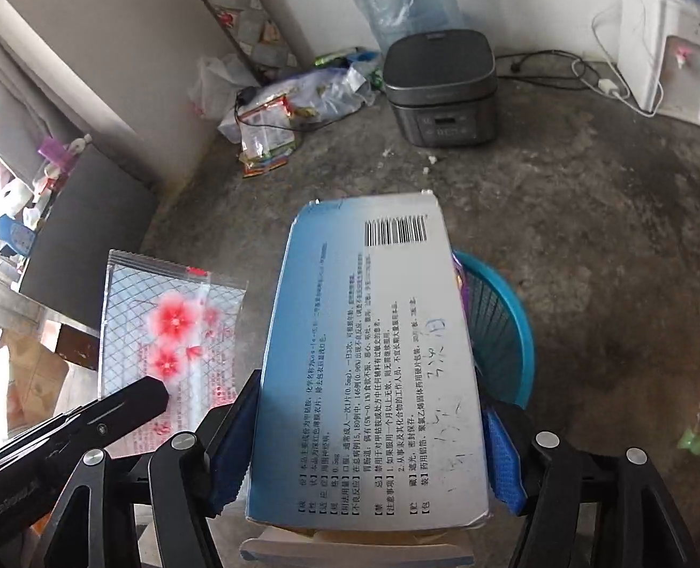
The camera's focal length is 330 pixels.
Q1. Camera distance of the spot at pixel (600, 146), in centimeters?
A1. 53.6 cm.

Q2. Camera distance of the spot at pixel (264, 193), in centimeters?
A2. 85.9 cm.

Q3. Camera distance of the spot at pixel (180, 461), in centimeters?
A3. 6.0 cm.

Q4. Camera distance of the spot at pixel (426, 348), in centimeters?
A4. 9.5 cm.

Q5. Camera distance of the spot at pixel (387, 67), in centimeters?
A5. 58.6 cm.

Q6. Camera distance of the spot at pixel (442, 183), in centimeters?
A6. 64.8 cm.

